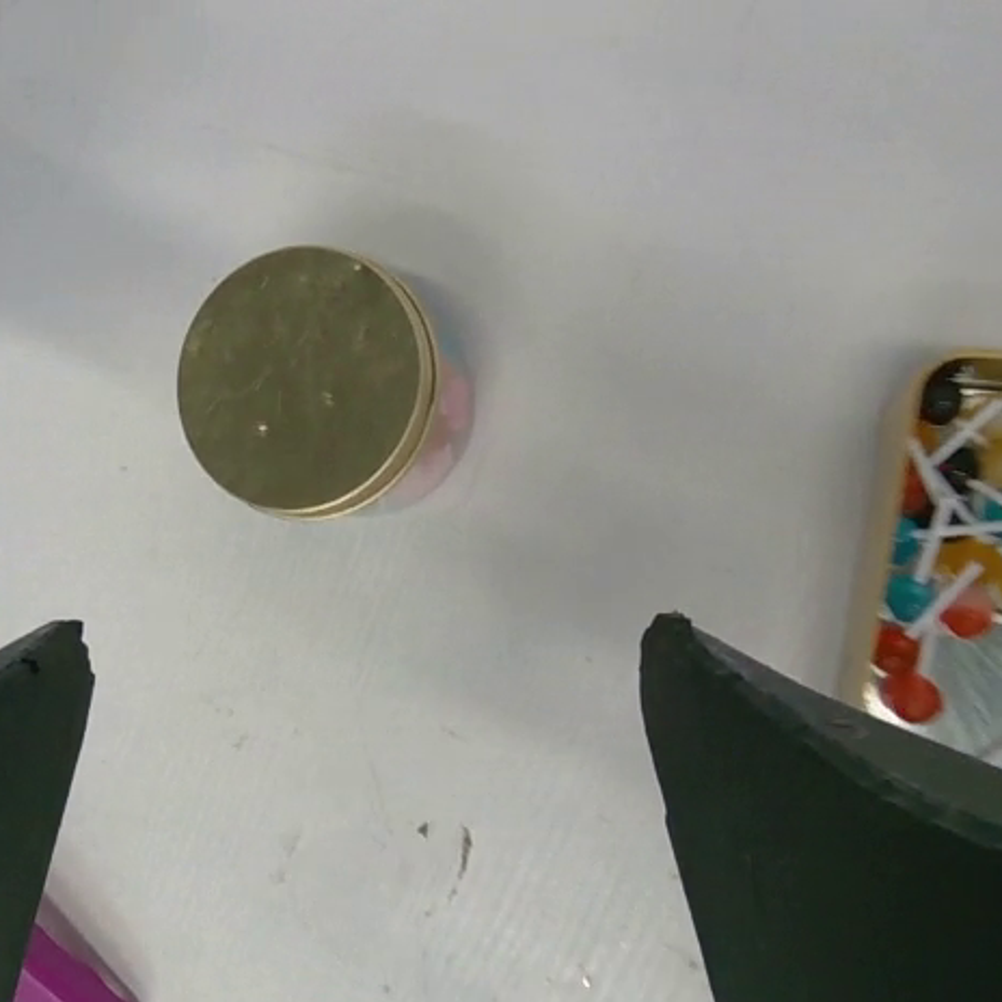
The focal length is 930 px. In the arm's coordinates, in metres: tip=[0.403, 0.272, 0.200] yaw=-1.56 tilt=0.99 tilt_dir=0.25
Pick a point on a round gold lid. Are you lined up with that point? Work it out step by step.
Round gold lid: at (309, 372)
Spot straight below the gripper: (552, 611)
Gap right in the picture ≈ -0.060 m
Gap up in the picture ≈ 0.073 m
Picture right, in the arm's axes = (cos(yaw), sin(yaw)) = (cos(-1.56), sin(-1.56)) = (0.011, -1.000)
Picture up, in the arm's axes = (-sin(yaw), cos(yaw)) = (1.000, 0.011)
Move = gap right * picture right + gap up * picture up = -0.060 * (0.011, -1.000) + 0.073 * (1.000, 0.011) = (0.072, 0.061) m
Target = tip + move = (0.403, 0.272) + (0.072, 0.061) = (0.475, 0.333) m
Length of the move = sqrt(0.072^2 + 0.061^2) = 0.094 m
Lined up (within 0.02 m)? 0.094 >= 0.02, so no
